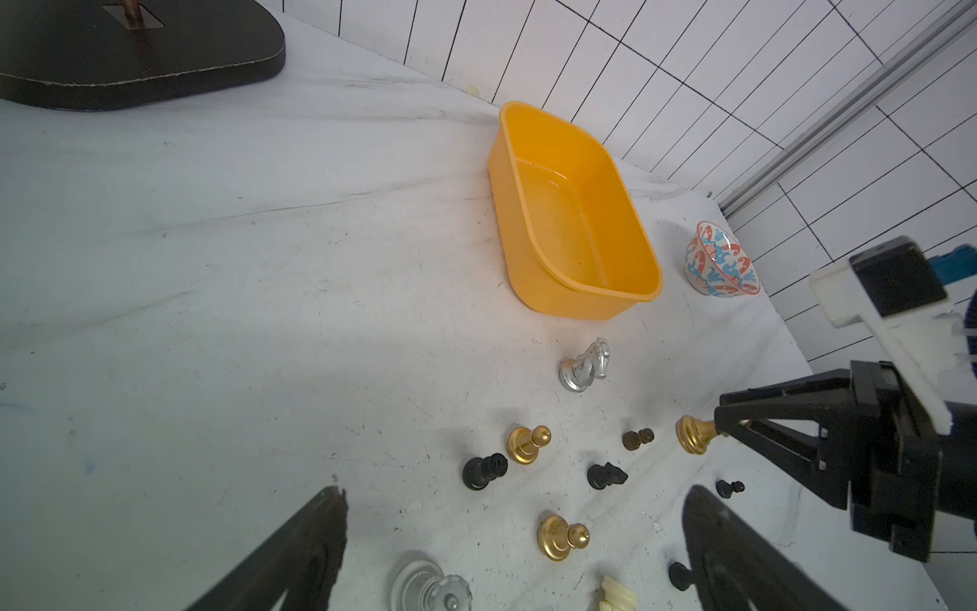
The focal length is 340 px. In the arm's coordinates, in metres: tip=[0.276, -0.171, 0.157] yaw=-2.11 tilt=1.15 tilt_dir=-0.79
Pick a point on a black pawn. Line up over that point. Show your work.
Black pawn: at (483, 469)
Going straight down, the gripper lands at: (385, 535)
Gap right in the image ≈ 0.047 m
Gap up in the image ≈ 0.033 m
Image right, in the arm's axes = (cos(yaw), sin(yaw)) = (cos(-2.11), sin(-2.11)) = (-0.513, -0.858)
Image up, in the arm's axes = (-sin(yaw), cos(yaw)) = (0.858, -0.513)
Move = gap right × image right + gap up × image up = 0.047 × (-0.513, -0.858) + 0.033 × (0.858, -0.513) = (0.004, -0.057) m
Target = tip + move = (0.276, -0.171) + (0.004, -0.057) = (0.280, -0.228) m
Distance to move = √(0.004² + (-0.057)²) = 0.057 m
Lined up before the move (within 0.02 m)? 0.057 ≥ 0.02, so no
